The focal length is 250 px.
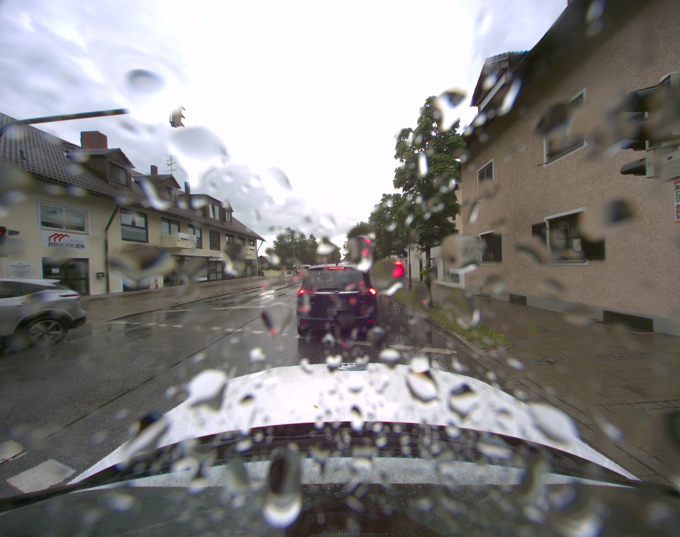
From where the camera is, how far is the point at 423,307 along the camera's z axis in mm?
8398

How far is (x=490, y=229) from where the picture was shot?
1078 centimetres

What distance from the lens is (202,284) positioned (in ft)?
76.9

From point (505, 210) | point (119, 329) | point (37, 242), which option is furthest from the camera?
point (37, 242)

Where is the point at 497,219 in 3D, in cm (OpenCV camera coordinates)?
(614, -188, 1022)

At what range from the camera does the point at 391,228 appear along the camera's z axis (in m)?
15.7

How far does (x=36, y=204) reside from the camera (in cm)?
1224

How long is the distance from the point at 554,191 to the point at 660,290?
3.57 meters

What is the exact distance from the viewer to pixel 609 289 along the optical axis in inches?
228

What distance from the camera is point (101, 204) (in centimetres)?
1547

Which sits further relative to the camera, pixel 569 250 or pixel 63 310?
pixel 569 250

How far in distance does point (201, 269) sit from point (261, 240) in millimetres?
13773

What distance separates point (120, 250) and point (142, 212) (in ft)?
11.0

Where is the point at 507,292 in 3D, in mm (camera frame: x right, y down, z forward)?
(6210, 950, 9722)

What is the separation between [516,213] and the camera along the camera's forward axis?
902 centimetres

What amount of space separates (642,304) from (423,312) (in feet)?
14.8

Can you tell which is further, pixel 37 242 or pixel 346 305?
pixel 37 242

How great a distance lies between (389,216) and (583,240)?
10365 millimetres

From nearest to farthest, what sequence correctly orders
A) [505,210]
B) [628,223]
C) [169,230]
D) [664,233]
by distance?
[664,233], [628,223], [505,210], [169,230]

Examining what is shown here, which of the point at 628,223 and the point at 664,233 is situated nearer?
the point at 664,233

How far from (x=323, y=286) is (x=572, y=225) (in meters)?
7.90

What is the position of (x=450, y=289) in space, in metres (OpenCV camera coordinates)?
(6.31, 1.34, 15.20)

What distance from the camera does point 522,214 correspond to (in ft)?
28.6
